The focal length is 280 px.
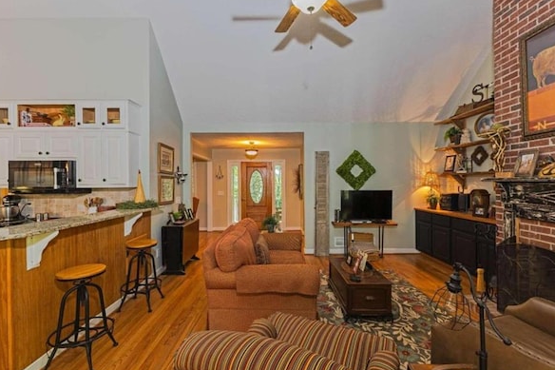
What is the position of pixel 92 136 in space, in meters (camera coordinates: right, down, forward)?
(-2.57, -0.67, 3.86)

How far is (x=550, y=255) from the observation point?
7.89 ft

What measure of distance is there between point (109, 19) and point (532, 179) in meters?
5.40

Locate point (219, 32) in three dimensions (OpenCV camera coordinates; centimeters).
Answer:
(-86, -224, 410)

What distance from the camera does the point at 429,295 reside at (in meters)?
3.54

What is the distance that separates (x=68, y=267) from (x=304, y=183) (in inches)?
160

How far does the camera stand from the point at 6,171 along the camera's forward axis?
386cm

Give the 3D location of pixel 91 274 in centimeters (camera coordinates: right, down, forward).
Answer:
(-153, 74, 227)

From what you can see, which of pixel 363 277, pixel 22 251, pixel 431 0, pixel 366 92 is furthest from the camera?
pixel 366 92

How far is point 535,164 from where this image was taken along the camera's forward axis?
250cm

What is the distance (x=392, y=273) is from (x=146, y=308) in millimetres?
3540

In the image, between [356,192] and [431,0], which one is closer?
[431,0]

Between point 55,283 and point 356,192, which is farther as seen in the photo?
point 356,192

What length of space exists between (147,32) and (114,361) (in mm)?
4058

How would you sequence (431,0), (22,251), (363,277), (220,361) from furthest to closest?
(431,0)
(363,277)
(22,251)
(220,361)

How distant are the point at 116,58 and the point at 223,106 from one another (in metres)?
1.82

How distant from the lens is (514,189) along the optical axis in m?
2.75

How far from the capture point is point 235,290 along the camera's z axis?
98.0 inches

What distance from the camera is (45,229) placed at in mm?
2047

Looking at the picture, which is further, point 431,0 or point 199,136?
point 199,136

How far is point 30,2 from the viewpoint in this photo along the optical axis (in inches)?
148

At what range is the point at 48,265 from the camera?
7.60ft

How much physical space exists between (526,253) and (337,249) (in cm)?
328
